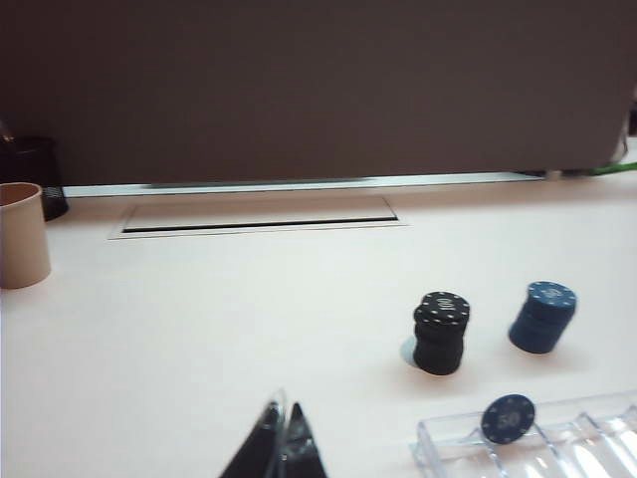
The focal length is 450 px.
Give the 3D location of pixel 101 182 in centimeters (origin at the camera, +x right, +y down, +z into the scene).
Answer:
(-33.3, -8.5, 67.0)

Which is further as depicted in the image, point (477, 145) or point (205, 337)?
point (477, 145)

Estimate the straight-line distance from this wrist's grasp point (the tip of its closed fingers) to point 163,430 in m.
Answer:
0.260

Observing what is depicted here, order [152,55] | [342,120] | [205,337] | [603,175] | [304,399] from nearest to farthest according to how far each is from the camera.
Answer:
[304,399] → [205,337] → [152,55] → [342,120] → [603,175]

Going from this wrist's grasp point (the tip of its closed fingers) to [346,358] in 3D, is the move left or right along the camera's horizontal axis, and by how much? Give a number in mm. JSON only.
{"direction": "right", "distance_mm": 26}

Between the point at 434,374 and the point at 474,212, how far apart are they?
13.91 inches

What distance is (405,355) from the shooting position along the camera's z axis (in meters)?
0.386

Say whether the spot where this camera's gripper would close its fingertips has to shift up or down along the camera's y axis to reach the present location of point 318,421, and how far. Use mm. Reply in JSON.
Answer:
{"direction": "down", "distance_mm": 91}

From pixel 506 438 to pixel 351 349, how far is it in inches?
5.41

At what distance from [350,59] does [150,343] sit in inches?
18.07

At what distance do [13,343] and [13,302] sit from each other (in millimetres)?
70

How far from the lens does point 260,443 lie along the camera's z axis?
8.2cm

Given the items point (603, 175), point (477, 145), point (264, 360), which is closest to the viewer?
point (264, 360)

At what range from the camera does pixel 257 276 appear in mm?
493

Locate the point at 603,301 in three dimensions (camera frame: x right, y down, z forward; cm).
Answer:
(28.1, 6.2, 46.2)

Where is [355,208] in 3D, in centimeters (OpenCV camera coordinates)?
(4.3, -4.7, 66.8)

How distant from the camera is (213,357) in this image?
1.245 ft

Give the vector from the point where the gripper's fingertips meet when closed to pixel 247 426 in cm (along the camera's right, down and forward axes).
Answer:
(-4.7, 9.3, 22.3)

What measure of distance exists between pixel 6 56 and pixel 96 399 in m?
0.483

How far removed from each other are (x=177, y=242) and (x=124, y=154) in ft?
0.617

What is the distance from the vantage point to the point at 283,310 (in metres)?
0.439

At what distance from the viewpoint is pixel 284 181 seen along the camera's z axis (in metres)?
0.739

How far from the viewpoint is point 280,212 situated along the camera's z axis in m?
0.649

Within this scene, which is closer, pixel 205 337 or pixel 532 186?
pixel 205 337

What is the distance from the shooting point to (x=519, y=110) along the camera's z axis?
27.93 inches

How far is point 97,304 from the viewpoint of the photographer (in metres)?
0.443
